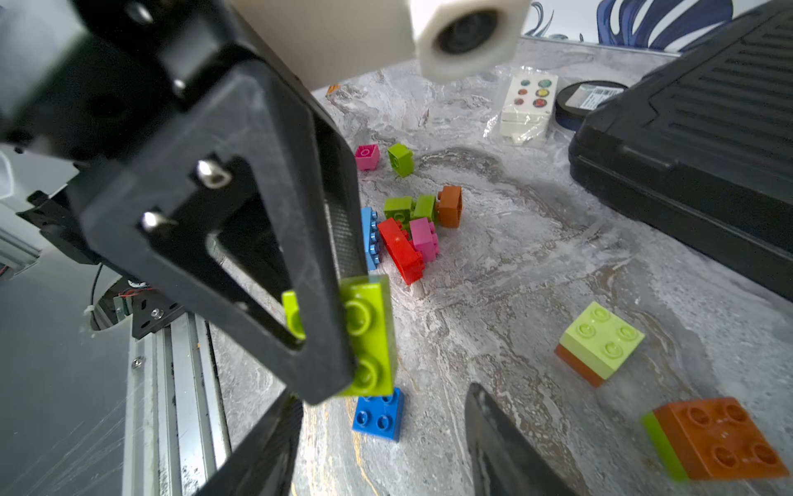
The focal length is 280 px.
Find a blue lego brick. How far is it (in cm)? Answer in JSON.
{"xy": [378, 410], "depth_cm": 20.5}
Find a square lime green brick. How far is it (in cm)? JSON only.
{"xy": [599, 338], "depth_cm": 18.0}
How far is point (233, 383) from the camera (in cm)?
27.0
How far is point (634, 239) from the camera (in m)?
0.25
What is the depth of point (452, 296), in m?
0.27
